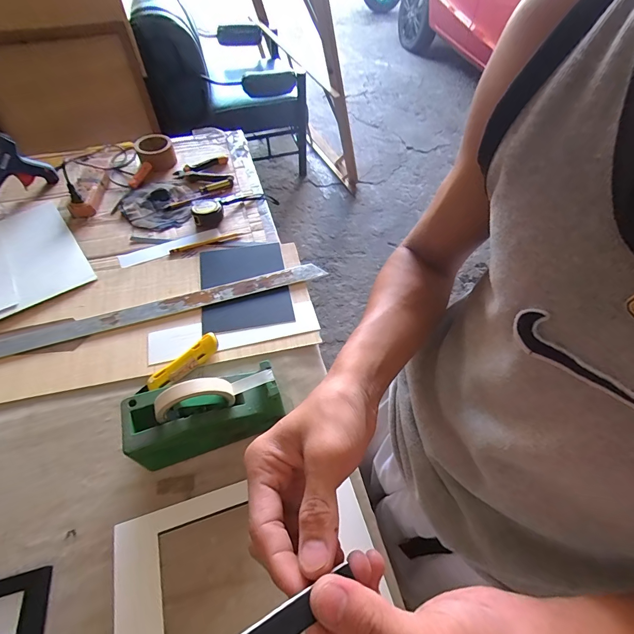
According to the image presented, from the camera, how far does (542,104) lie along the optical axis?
176mm

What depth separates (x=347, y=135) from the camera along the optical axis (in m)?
2.10

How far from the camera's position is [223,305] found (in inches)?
25.48

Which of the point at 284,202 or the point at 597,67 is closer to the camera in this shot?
the point at 597,67

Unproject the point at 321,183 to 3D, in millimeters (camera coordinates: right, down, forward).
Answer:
(29, -874, 2230)

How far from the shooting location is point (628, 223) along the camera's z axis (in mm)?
148

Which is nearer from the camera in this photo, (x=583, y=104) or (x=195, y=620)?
(x=583, y=104)

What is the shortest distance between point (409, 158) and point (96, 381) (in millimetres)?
2517

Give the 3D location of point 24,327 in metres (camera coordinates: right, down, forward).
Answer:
(-0.512, 0.019, 0.597)

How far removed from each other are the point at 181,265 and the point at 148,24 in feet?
4.56

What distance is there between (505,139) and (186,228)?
71.9 centimetres

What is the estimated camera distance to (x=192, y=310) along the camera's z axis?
631mm

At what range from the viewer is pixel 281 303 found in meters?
0.66

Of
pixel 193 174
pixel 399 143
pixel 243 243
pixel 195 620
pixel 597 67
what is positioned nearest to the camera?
pixel 597 67

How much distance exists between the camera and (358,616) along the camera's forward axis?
0.14 meters

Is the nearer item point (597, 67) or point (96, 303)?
point (597, 67)

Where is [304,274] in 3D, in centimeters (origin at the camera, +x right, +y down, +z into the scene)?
(-2.5, -8.6, 68.6)

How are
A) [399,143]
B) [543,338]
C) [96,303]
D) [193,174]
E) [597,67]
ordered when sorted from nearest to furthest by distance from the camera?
[597,67]
[543,338]
[96,303]
[193,174]
[399,143]

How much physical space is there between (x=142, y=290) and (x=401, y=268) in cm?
52.2

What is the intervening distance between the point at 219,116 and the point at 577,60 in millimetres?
2061

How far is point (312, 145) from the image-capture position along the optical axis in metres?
2.43

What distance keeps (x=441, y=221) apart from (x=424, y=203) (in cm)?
197.1

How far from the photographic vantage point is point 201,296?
64.5cm
